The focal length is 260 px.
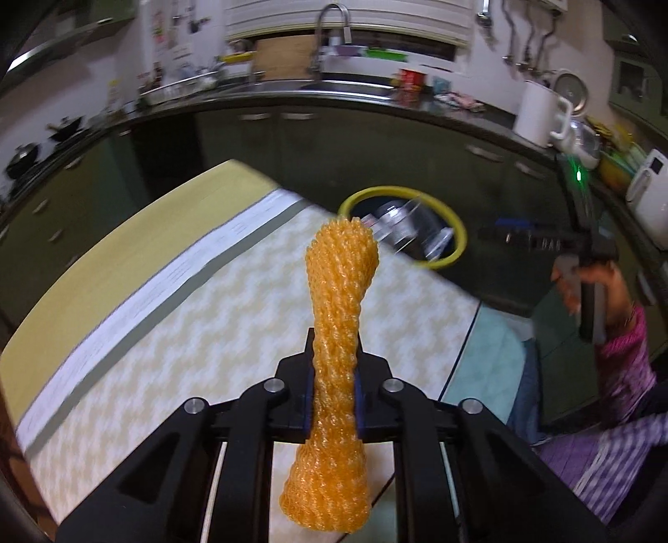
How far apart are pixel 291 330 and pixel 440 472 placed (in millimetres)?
212

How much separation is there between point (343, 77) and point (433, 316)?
50.14 inches

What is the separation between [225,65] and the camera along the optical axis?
1066 mm

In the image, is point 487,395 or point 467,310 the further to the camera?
point 467,310

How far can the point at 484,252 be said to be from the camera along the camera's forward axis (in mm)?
914

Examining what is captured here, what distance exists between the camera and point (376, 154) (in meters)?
0.781

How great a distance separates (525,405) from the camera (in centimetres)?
72.0

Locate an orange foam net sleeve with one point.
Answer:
(339, 334)

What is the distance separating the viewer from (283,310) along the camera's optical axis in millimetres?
257

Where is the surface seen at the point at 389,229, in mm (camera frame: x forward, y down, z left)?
(428, -75, -99)

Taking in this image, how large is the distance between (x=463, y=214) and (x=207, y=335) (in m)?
0.892

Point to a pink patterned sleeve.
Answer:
(626, 359)

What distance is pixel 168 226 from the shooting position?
33.3 centimetres

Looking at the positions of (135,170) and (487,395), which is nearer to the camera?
(487,395)

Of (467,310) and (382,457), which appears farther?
(467,310)

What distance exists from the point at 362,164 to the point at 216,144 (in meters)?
0.629

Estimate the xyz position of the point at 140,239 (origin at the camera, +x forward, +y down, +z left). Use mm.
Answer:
(310, -51, 290)

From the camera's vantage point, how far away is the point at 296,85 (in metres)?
0.882

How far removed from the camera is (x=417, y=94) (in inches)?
34.37
